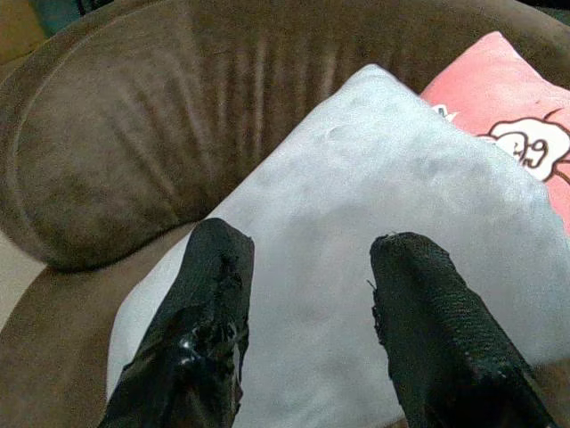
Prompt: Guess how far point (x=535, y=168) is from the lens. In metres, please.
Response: ~0.284 metres

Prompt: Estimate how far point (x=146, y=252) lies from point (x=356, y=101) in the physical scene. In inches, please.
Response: ~17.1 inches

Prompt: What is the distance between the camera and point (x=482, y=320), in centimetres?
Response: ~6.3 centimetres

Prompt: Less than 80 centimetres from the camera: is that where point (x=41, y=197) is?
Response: yes

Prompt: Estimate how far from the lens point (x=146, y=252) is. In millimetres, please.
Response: ~574 millimetres

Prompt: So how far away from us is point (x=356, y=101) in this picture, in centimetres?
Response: ~27.4 centimetres

